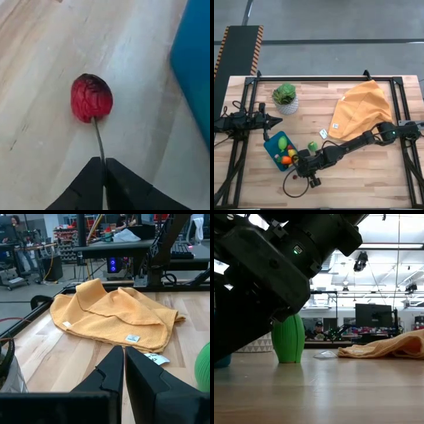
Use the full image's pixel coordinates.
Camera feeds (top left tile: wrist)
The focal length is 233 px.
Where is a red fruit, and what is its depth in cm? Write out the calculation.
Pixel: (91, 96)
Endpoints: (91, 74), (91, 121)
Span in the image = 121 − 74 = 47 px
Actual span ≈ 2.4 cm
Distance from the camera = focal length × actual span / span in the image = 233 × 2.4 / 47 = 11.9 cm
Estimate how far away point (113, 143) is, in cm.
11.9
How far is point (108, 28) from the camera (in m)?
0.14
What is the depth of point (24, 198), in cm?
10.9
